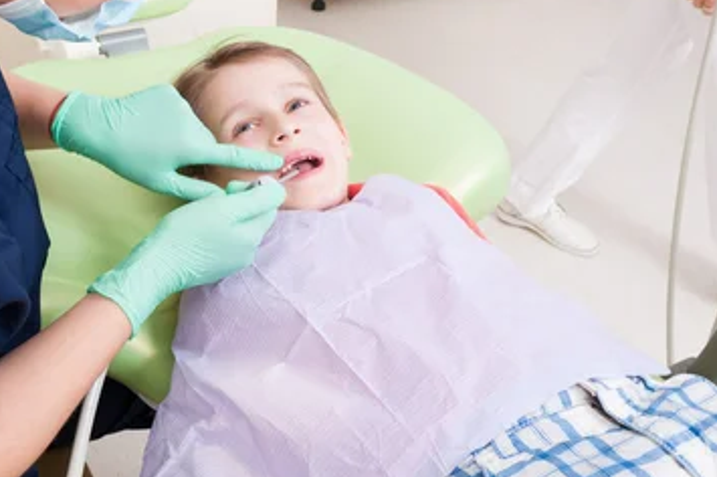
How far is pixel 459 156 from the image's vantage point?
4.07ft

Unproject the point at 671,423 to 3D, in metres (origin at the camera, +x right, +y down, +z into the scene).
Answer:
(0.30, 0.17, 0.92)

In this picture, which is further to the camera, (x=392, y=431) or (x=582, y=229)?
(x=582, y=229)

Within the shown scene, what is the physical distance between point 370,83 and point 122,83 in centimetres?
36

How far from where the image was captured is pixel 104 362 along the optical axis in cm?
81

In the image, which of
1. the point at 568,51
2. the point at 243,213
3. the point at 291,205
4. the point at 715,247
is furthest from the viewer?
the point at 568,51

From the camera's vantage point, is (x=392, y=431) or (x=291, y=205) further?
(x=291, y=205)

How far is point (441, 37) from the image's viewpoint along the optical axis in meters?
3.22

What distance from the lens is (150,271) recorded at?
2.97ft

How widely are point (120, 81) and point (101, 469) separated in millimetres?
798

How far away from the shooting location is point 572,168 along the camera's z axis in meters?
2.29

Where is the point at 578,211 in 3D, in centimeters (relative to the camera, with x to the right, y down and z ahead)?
(57, -7, 247)

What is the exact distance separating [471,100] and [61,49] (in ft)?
5.19

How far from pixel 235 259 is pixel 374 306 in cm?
16

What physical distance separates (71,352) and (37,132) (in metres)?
0.46

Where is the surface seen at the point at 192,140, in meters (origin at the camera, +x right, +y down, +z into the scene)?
(-0.20, -0.12, 1.11)

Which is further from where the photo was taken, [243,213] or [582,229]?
[582,229]

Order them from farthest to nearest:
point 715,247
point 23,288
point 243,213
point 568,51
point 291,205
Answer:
point 568,51, point 715,247, point 291,205, point 243,213, point 23,288

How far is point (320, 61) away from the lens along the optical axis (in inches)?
53.4

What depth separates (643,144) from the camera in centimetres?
274

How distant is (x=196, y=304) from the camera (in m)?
1.06

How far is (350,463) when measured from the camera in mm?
907

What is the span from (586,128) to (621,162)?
0.48 m
